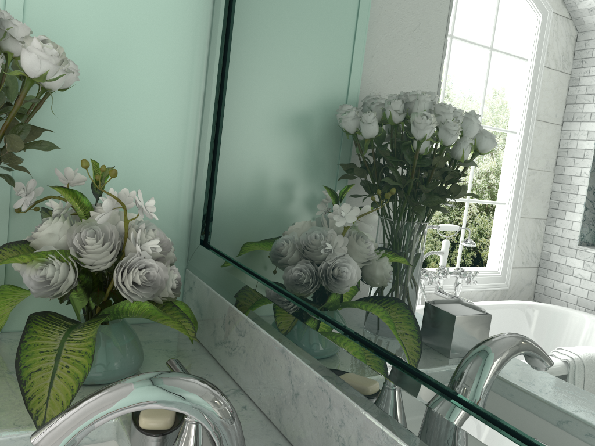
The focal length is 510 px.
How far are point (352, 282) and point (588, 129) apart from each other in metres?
0.36

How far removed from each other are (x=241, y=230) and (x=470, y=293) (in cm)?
57

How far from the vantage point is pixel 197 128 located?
4.00 ft

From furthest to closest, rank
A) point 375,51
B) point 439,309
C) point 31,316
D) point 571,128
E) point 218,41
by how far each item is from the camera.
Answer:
point 218,41 → point 31,316 → point 375,51 → point 439,309 → point 571,128

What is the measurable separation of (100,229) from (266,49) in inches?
17.4

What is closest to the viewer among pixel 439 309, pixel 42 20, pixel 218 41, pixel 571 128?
pixel 571 128

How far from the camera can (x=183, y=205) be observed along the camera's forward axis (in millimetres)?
1228

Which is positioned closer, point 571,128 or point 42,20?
point 571,128

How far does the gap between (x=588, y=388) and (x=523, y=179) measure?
0.61 feet

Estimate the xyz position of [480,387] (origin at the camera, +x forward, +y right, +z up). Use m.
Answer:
(0.51, 0.18, -0.18)

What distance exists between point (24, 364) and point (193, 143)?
0.63 m

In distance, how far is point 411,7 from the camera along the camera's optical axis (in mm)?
628

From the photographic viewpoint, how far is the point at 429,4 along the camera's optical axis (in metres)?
0.60

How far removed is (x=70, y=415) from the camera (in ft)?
1.56

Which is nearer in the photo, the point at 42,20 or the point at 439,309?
the point at 439,309

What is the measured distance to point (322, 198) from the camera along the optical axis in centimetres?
77

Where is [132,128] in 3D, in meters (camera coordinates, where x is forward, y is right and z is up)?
(1.15, -0.37, 0.16)

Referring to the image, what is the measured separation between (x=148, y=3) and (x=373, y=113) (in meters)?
0.69

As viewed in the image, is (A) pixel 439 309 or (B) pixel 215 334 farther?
(B) pixel 215 334

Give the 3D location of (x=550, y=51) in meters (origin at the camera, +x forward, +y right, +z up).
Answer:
(0.46, 0.23, 0.14)

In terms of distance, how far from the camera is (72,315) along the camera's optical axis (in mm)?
1138

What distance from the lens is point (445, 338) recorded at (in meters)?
0.55

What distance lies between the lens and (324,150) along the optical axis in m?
0.78
